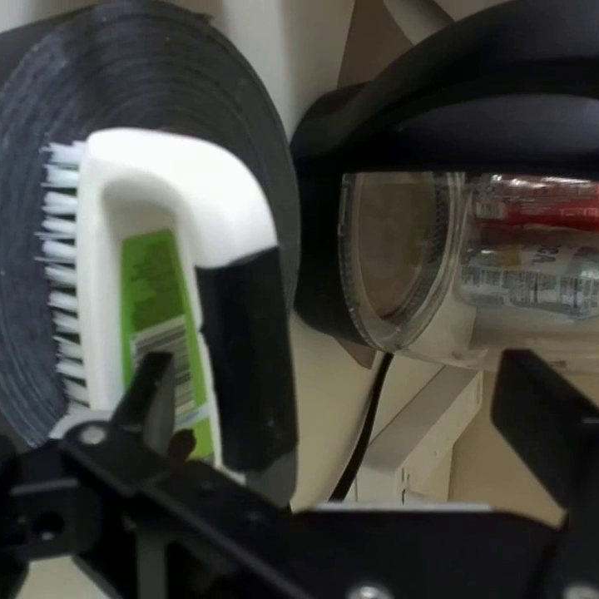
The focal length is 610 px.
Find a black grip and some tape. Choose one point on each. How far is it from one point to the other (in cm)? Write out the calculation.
Black grip: pixel (240, 289), depth ~ 13.4 cm
Tape: pixel (126, 63), depth ~ 17.5 cm
Offset across the image ~ 7.2 cm
Depth offset = 17.5 - 13.4 = 4.1 cm
Total distance = sqrt(offset across the image**2 + depth offset**2) = sqrt(7.2**2 + 4.1**2) = 8.3 cm
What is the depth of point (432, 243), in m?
0.404
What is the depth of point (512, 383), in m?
0.151
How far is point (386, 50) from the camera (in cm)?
39.9
